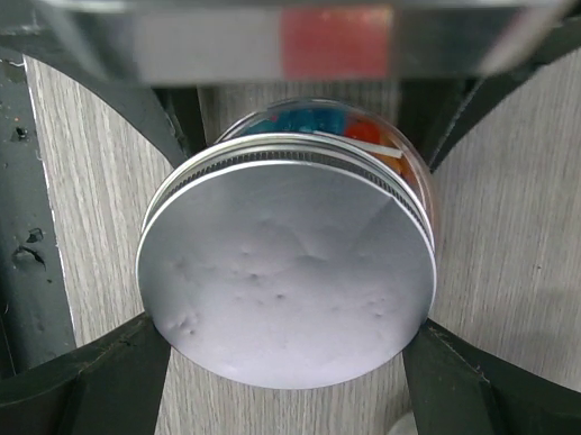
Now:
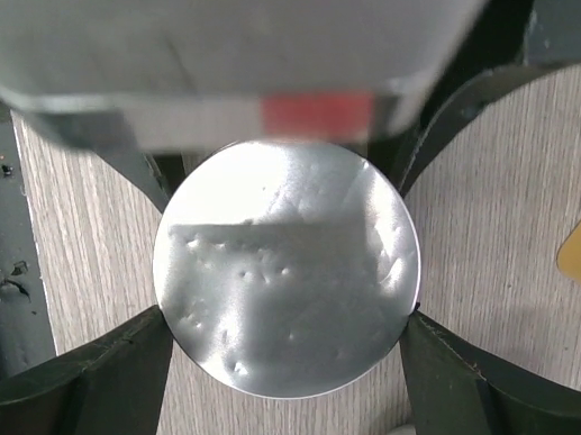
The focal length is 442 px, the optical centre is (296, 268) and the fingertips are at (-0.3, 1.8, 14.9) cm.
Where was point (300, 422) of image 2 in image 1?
[316, 398]
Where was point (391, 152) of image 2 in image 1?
[427, 119]
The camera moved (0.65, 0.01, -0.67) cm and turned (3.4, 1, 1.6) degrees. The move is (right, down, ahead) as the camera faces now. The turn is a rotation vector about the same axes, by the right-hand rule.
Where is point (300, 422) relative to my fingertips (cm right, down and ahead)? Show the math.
In image 1: (316, 398)
Lens distortion: small
Without the rotation = (316, 398) rotated by (-3.4, -1, -1.6) degrees = (313, 426)
Parallax in x = 313 - 300 = 13 px
Pixels from centre = 313 - 296 = 17 px
Depth = (focal length * move right - pixels from centre * move ahead) / parallax = (442 * 0.65 - 17 * (-0.67)) / 13 = (287.3 - (-11.39)) / 13 = 298.69 / 13 = 23.0 cm
Right of the camera = (x - centre x) * depth / focal length = (300 - 296) * 23.0 / 442 = 0.2 cm
Down from the camera = (y - centre y) * depth / focal length = (422 - 268) * 23.0 / 442 = 8.0 cm
From the fingertips = (right, down, depth) - fingertips = (0.2, 8.0, 23.0) - (-0.3, 1.8, 14.9) = (0.5, 6.2, 8.1) cm
Between the fingers? no
